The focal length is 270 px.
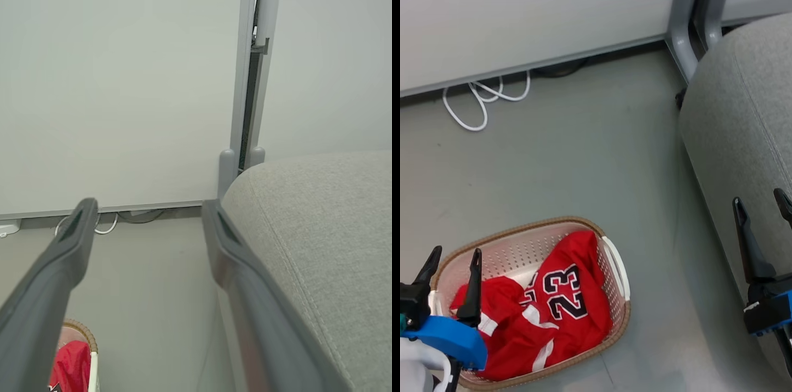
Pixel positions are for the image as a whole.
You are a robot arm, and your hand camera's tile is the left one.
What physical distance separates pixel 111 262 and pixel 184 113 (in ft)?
1.43

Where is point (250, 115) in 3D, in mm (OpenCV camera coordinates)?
(135, -203, 696)

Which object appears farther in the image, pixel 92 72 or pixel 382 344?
pixel 92 72

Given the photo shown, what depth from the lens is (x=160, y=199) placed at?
787 mm

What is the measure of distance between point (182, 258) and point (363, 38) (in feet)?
2.16

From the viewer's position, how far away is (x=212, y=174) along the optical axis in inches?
30.13

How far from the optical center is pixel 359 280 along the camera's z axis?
9.48 inches

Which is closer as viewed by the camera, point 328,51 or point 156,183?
point 328,51

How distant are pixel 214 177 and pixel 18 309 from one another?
2.385 feet

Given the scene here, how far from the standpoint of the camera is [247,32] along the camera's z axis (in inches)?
22.82

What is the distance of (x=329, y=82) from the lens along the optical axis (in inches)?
26.21

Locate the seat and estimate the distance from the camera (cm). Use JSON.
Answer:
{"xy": [378, 245], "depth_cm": 26.6}

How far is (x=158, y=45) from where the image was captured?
1.839 ft

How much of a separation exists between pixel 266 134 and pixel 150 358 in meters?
0.59

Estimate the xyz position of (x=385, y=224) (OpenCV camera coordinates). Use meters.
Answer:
(0.186, 0.028, 0.289)

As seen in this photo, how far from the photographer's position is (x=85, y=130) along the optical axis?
0.64 meters

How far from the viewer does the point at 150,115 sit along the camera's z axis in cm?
64.2

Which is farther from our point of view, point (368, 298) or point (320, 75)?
point (320, 75)
